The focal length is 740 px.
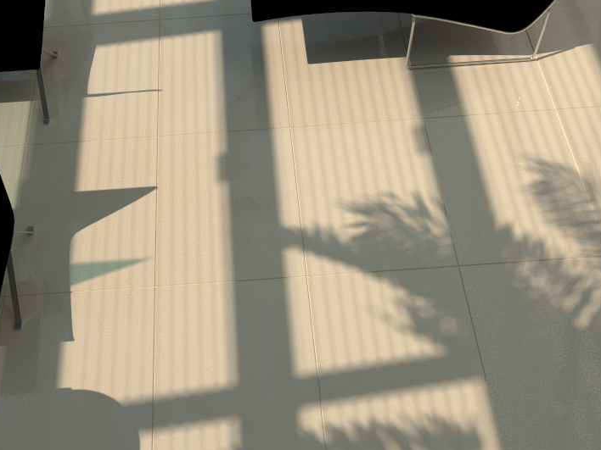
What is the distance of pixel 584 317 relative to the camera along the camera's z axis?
3862mm

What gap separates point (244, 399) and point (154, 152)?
69.9 inches

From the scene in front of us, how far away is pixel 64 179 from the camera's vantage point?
4.45 meters

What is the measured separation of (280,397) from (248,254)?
90 cm

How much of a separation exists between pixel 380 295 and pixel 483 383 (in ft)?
2.31

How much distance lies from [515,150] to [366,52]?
1236mm

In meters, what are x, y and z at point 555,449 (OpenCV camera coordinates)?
(1.19, 1.04, 3.39)

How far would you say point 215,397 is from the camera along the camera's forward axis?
354 cm

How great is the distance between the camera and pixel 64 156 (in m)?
4.57

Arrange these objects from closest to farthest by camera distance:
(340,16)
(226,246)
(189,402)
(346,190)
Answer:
(189,402) < (226,246) < (346,190) < (340,16)

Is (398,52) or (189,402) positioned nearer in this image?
(189,402)

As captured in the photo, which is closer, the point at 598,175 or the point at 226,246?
the point at 226,246

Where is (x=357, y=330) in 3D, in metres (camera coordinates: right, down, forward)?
(0.30, 0.54, 3.80)

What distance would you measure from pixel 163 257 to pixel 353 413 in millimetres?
1383

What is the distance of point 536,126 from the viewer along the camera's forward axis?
15.6ft

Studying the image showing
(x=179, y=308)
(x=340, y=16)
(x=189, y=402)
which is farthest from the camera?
(x=340, y=16)

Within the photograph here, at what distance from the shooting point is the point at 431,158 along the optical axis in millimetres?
4575

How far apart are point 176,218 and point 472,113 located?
6.43 ft

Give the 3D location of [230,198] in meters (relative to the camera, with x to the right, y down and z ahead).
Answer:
(-0.41, -0.15, 4.36)

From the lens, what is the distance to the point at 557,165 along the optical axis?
4.54 meters

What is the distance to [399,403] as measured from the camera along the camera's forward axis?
139 inches

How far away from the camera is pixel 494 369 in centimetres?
366

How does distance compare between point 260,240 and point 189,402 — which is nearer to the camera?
point 189,402
